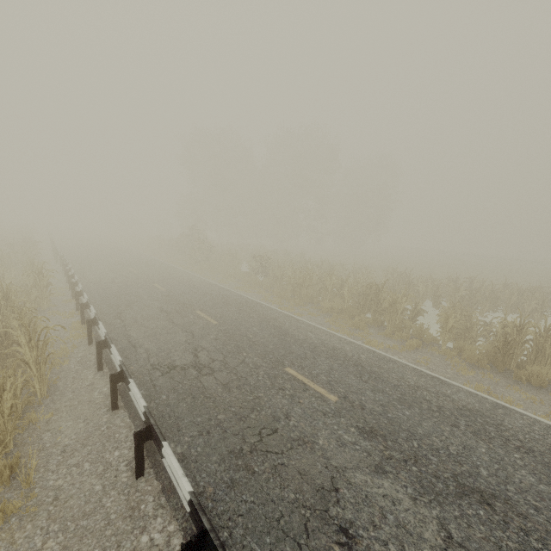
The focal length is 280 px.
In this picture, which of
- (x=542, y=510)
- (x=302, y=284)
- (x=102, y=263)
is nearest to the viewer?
(x=542, y=510)

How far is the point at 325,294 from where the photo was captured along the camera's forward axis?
15.1 metres

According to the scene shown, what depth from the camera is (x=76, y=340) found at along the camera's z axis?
9.35m

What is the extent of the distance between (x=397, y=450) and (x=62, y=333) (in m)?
11.0

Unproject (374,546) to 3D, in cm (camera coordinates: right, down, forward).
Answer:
(129, 356, 362)

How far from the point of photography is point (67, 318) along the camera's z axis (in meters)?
11.1

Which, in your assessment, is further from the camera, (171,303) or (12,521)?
(171,303)

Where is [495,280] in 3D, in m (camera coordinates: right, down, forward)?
(20.29, 0.44, 25.41)

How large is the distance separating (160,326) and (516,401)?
1129cm

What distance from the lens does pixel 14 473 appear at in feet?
15.0

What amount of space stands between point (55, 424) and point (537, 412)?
11245 mm

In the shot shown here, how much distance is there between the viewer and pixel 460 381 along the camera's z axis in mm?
8203

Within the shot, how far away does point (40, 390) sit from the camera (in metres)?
6.41

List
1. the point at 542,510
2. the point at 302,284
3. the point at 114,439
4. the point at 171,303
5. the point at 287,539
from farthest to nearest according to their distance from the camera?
the point at 302,284 > the point at 171,303 > the point at 114,439 > the point at 542,510 > the point at 287,539

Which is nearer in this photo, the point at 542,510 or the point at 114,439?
the point at 542,510

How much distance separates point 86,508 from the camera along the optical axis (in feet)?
13.5

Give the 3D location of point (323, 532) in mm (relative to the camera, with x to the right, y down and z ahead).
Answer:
(652, 3507, 3760)

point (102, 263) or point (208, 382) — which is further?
point (102, 263)

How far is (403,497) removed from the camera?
4.27 m

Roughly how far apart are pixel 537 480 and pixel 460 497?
5.35 ft
